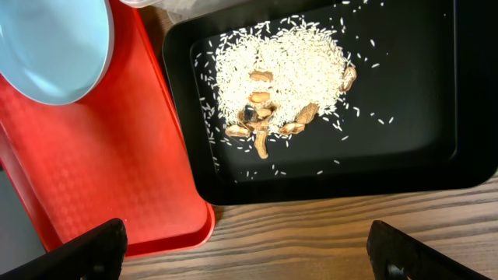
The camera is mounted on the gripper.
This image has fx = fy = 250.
the black tray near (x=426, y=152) separation from fingertips:
0.232 m
